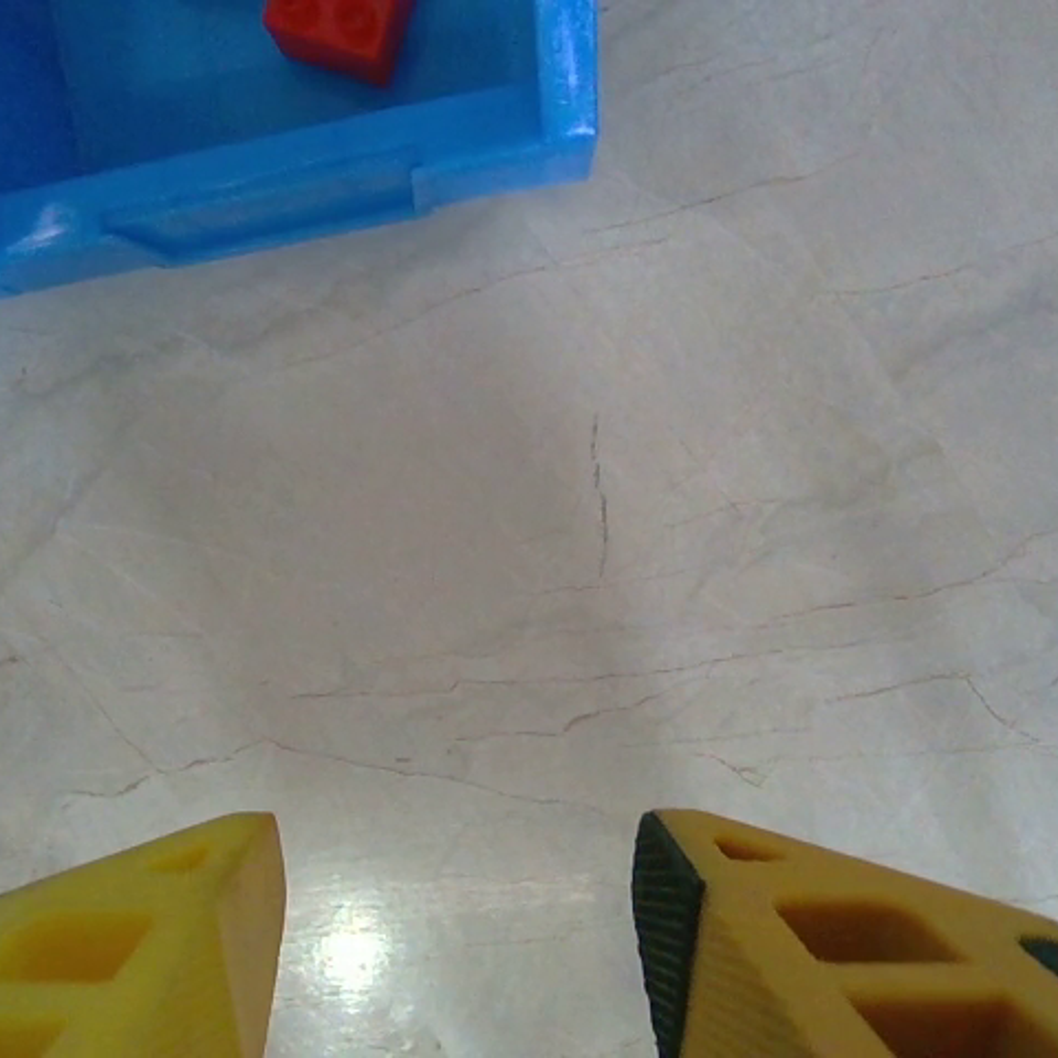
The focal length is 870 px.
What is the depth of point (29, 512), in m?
0.263
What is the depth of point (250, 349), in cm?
25.2
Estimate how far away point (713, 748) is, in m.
0.250
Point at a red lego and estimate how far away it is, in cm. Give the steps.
Location: (351, 38)
Edge pixels: (276, 42), (400, 42)
Apparent size = 400 - 276 = 124 px
Physical size ≈ 3.3 cm
Depth = focal length · physical size / apparent size = 870 · 3.3 / 124 = 23.2 cm
